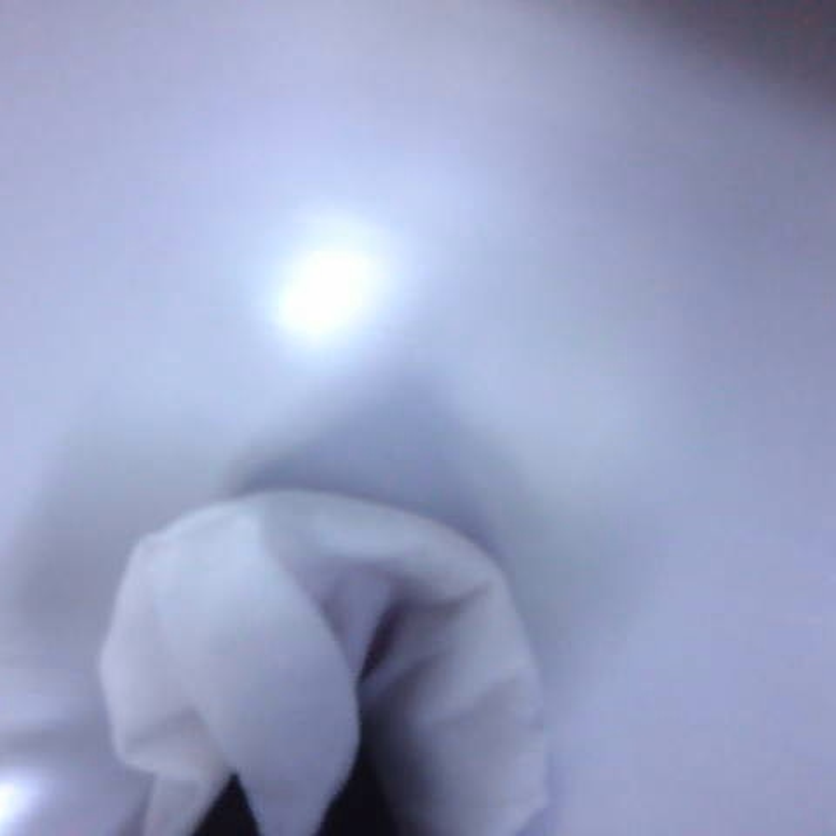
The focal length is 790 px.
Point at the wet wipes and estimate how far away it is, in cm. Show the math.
Pixel: (324, 653)
Edges: (101, 663), (537, 663)
Apparent size = 537 - 101 = 436 px
True size: about 6.0 cm
Depth = focal length * true size / apparent size = 790 * 6.0 / 436 = 10.9 cm
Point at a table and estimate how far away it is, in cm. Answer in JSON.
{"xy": [655, 349], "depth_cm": 10.8}
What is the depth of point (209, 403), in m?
0.112
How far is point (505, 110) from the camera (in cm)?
10.8
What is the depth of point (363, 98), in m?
0.106
